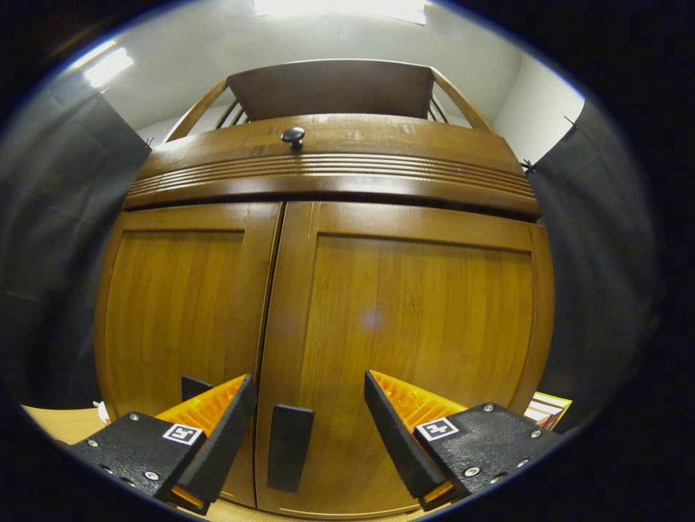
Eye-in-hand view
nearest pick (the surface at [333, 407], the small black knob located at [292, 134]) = the surface at [333, 407]
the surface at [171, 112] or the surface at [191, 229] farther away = the surface at [171, 112]
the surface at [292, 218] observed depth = 21.9 cm
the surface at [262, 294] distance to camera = 20.7 cm
